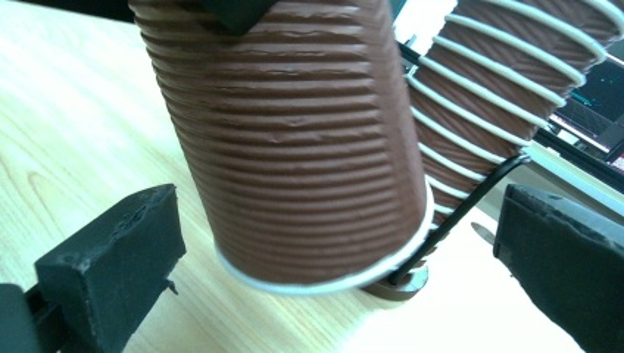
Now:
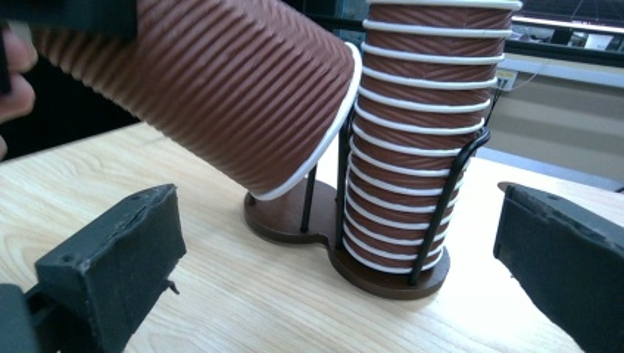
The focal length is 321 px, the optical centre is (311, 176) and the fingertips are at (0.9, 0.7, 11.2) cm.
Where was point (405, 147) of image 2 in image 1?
[454, 135]
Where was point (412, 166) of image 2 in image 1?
[451, 158]
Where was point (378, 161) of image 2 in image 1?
[418, 140]
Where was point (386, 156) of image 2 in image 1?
[429, 138]
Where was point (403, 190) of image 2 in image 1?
[431, 180]
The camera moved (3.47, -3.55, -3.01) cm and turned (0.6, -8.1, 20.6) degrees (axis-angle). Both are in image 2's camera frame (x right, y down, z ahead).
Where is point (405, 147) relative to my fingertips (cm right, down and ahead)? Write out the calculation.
In image 1: (454, 135)
Lens distortion: small
Without the rotation = (454, 135) rotated by (-0.6, 8.1, -20.6) degrees = (485, 76)
Shift in x = 485 − 405 = 80 px
Pixels from centre = 485 − 311 = 174 px
Depth = (focal length × move right − pixels from centre × move ahead) ÷ shift = (321 × 3.47 − 174 × (-3.01)) ÷ 80 = (1113.87 − (-523.74)) ÷ 80 = 1637.61 ÷ 80 = 20.5 cm
Right of the camera = (x − centre x) × depth ÷ focal length = (405 − 311) × 20.5 ÷ 321 = 6.0 cm
Down from the camera = (y − centre y) × depth ÷ focal length = (147 − 176) × 20.5 ÷ 321 = -1.9 cm
Offset = (right, down, depth) − fingertips = (6.0, -1.9, 20.5) − (0.9, 0.7, 11.2) = (5.1, -2.6, 9.3) cm
Would the fingertips close on that exact spot? no
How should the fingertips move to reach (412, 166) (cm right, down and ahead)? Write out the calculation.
In image 1: (451, 158)
Lens distortion: small
Without the rotation = (451, 158) rotated by (-0.6, 8.1, -20.6) degrees = (491, 100)
Shift in x = 491 − 412 = 79 px
Pixels from centre = 491 − 311 = 180 px
Depth = (focal length × move right − pixels from centre × move ahead) ÷ shift = (321 × 3.47 − 180 × (-3.01)) ÷ 79 = (1113.87 − (-541.8)) ÷ 79 = 1655.67 ÷ 79 = 21.0 cm
Right of the camera = (x − centre x) × depth ÷ focal length = (412 − 311) × 21.0 ÷ 321 = 6.6 cm
Down from the camera = (y − centre y) × depth ÷ focal length = (166 − 176) × 21.0 ÷ 321 = -0.7 cm
Offset = (right, down, depth) − fingertips = (6.6, -0.7, 21.0) − (0.9, 0.7, 11.2) = (5.7, -1.4, 9.8) cm
Would the fingertips close on that exact spot? no
